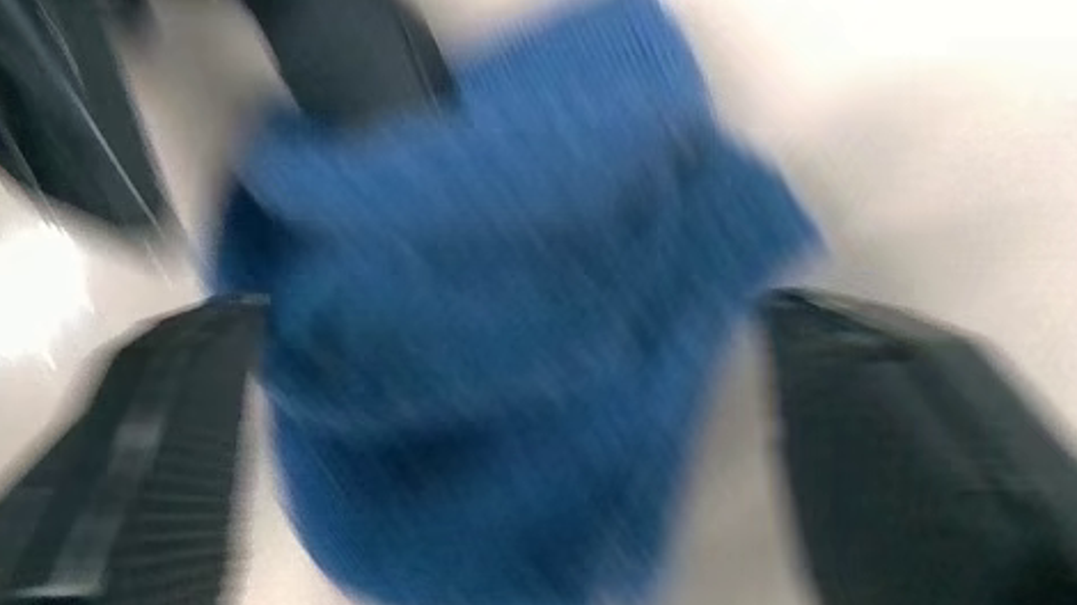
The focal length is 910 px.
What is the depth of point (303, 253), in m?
0.154
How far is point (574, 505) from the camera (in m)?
0.136
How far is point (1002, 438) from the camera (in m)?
0.067
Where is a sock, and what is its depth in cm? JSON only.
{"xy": [509, 354], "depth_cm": 14.1}
